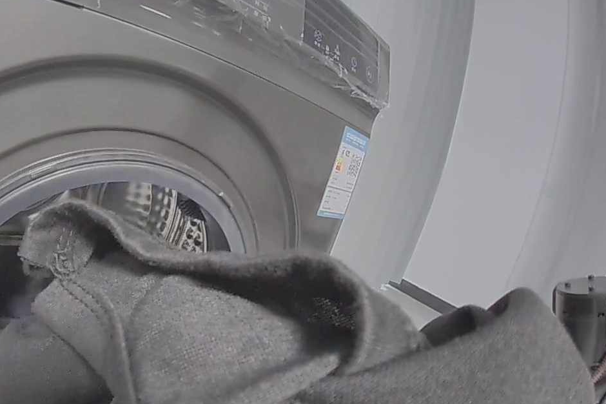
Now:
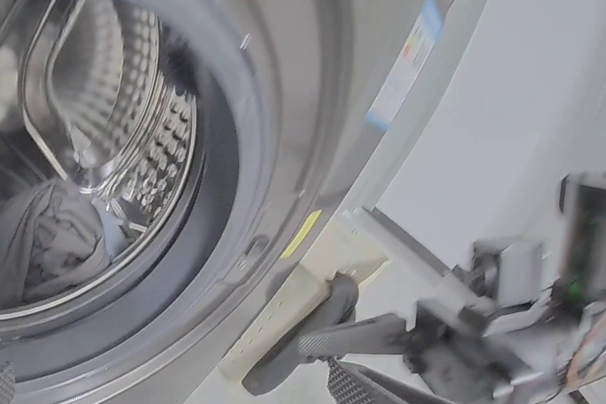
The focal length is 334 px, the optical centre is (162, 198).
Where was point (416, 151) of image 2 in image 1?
[431, 218]
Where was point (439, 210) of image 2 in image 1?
[465, 270]
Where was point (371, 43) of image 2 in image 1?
[305, 172]
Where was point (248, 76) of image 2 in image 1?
[227, 210]
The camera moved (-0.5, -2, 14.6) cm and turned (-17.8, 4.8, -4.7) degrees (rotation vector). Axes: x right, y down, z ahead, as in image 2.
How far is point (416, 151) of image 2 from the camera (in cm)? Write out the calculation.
Match in image 1: (431, 218)
Lens distortion: too large to triangulate
Depth by eye ~ 194.3 cm
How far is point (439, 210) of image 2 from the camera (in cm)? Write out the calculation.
Match in image 1: (465, 270)
Lens distortion: too large to triangulate
Depth by eye ~ 184.8 cm
